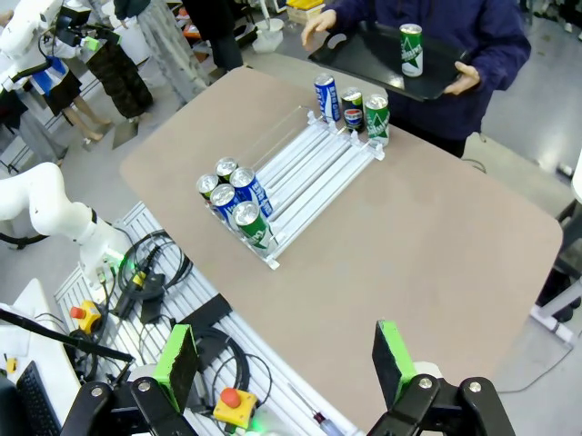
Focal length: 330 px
Work out how far the red stop button near (234, 397) is from the camera's viewpoint. Measure in feet. Roughly is fine. Leave out the unit.
=> 2
Tell me whether the surface at (521, 174) is closer to the camera than the surface at (112, 85). Reply YES or NO.
=> YES
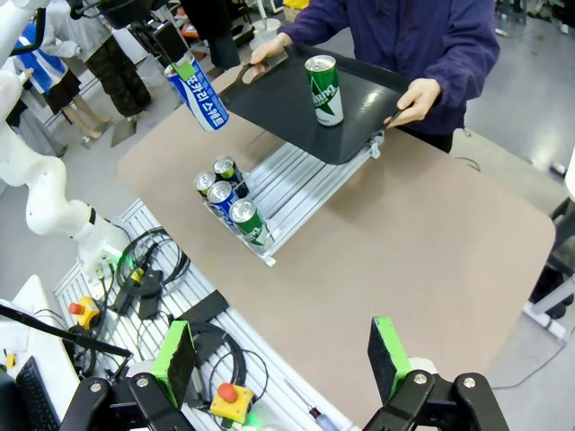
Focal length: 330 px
Work out how far the surface at (435, 270) is from the camera's viewpoint. Measure in feet. Roughly is fine. Leave out the unit.
=> 2
Tell me whether the surface at (110, 118) is closer to the camera than the surface at (350, 21). Reply YES or NO.
=> NO
